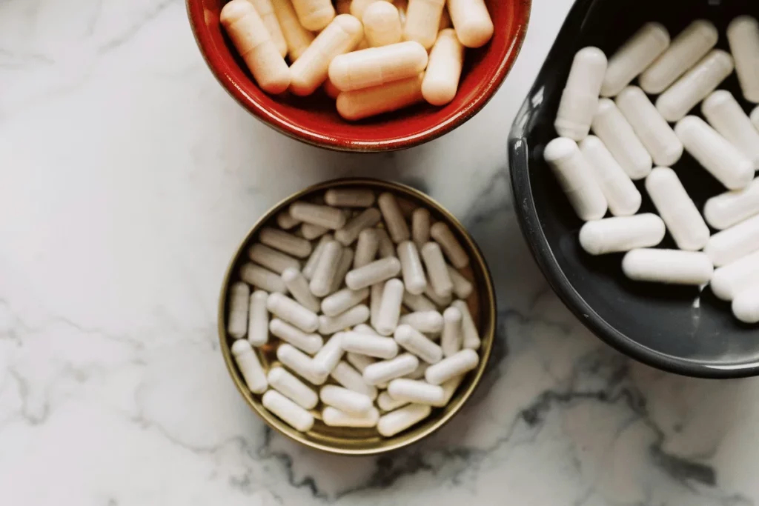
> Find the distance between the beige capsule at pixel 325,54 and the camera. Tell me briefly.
I'd estimate 229 mm.
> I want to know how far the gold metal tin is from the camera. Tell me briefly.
266 mm.
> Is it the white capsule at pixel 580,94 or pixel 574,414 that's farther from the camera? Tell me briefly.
I think pixel 574,414.
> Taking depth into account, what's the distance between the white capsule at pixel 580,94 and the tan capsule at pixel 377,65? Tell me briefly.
Close to 47 mm.
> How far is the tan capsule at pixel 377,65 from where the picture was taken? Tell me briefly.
The tan capsule at pixel 377,65 sits about 224 mm away.
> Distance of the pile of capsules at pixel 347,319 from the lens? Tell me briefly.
261 mm or so.
